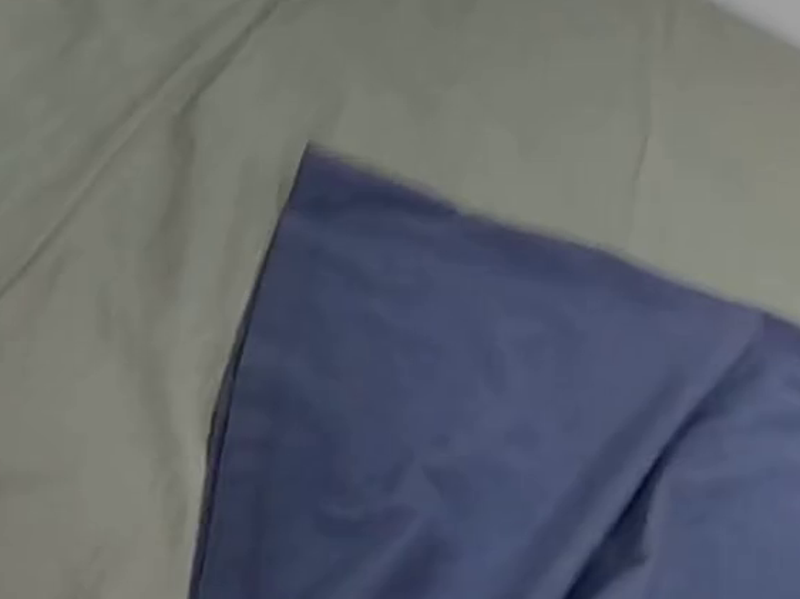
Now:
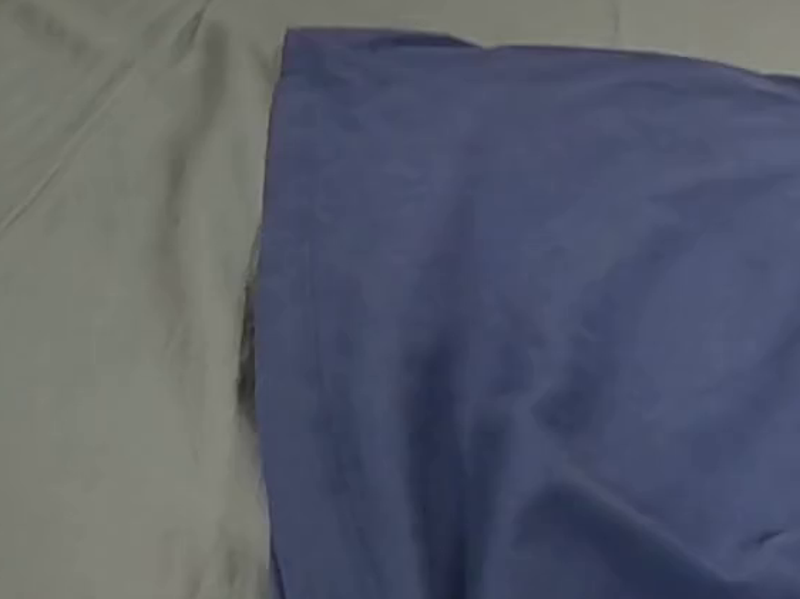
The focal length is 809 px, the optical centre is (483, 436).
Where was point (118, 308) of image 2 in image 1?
[102, 428]
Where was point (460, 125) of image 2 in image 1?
[463, 282]
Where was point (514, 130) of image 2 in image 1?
[512, 300]
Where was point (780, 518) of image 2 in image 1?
out of view
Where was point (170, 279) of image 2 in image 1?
[155, 406]
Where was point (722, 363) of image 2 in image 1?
out of view
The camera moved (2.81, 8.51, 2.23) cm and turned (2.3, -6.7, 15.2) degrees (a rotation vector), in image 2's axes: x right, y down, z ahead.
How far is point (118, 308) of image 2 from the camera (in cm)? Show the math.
Same point in image 1: (102, 428)
Lens distortion: too large to triangulate
Depth ≈ 26.4 cm
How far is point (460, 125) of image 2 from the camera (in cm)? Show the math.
Same point in image 1: (463, 282)
Lens distortion: too large to triangulate
Depth ≈ 35.6 cm
